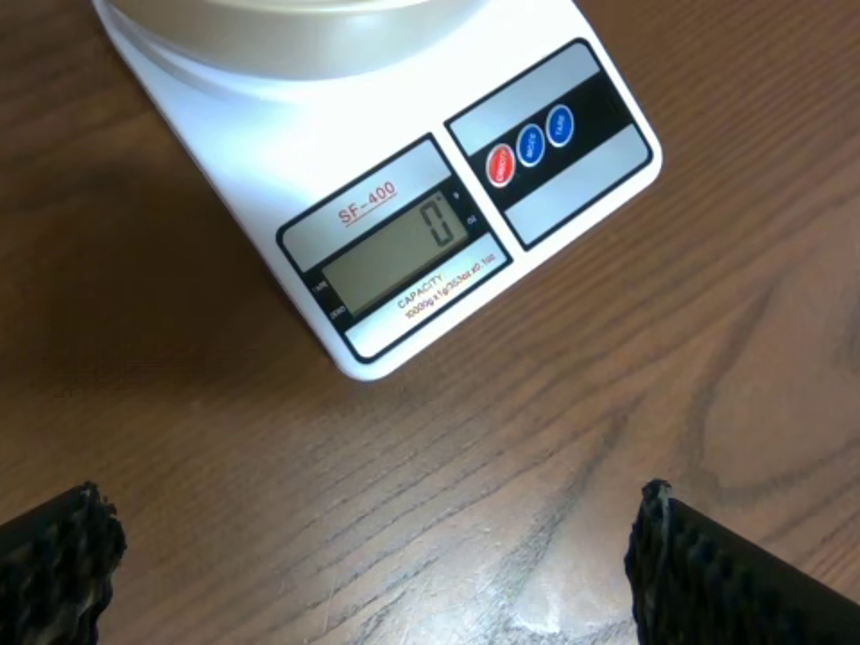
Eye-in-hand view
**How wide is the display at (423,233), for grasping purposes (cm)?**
1.9 cm

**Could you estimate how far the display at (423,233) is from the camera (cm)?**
I'd estimate 20.5 cm.

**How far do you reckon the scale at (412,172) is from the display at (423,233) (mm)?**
~22 mm

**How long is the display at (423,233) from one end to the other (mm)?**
Approximately 51 mm.

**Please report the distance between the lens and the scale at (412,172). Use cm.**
20.4 cm or so.

